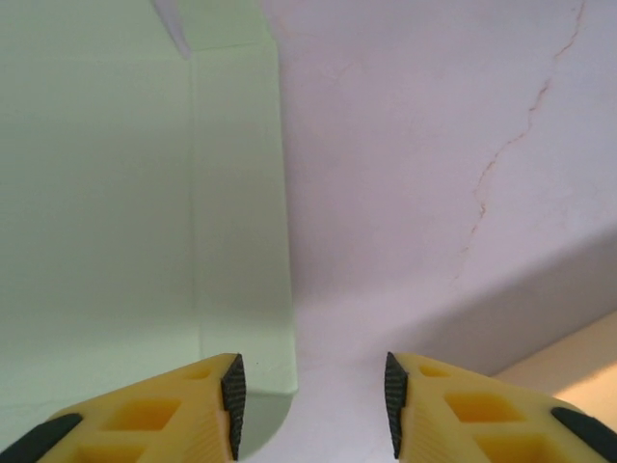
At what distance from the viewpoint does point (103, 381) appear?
0.151m

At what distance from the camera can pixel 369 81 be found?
0.167m

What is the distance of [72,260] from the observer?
15.5 cm

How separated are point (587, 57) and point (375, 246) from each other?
13.2 centimetres

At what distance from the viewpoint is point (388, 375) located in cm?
9.0

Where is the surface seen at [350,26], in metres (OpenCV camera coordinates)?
(0.019, -0.092, 0.169)

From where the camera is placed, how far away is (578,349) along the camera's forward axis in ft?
0.524

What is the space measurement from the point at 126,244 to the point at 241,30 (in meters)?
0.106

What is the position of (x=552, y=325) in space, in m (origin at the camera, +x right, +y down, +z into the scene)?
(0.104, 0.040, 0.160)

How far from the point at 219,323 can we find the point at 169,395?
0.085 m

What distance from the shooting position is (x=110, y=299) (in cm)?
15.4

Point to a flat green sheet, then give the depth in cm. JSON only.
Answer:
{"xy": [116, 193], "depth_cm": 15.8}

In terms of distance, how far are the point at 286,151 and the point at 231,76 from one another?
0.041 meters

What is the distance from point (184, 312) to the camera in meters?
0.155

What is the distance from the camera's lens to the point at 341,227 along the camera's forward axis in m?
0.161
